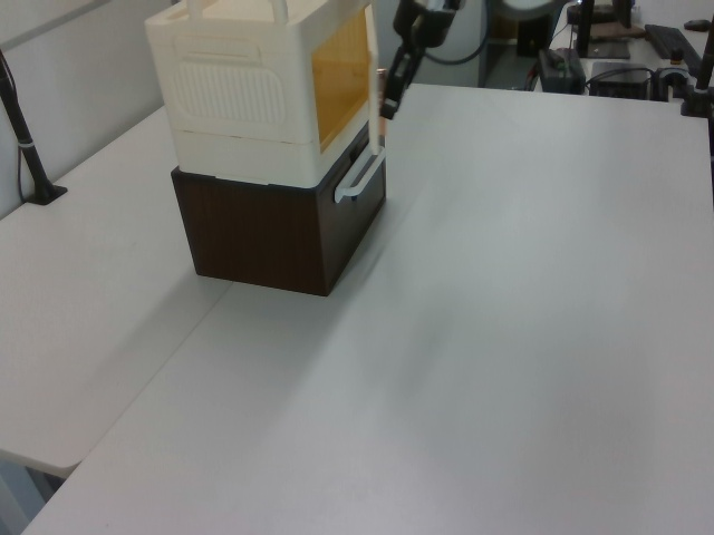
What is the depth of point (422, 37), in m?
0.898
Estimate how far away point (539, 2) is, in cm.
75.0
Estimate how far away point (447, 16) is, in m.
0.896
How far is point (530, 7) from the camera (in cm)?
75.5
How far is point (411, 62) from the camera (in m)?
0.922
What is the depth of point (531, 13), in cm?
76.7
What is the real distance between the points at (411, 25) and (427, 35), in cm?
2.6
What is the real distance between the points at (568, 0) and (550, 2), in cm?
2.0
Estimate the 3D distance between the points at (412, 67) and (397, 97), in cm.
4.5
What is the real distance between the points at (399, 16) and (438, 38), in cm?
6.0
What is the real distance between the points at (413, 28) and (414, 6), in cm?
2.8
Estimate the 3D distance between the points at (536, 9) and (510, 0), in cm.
3.2
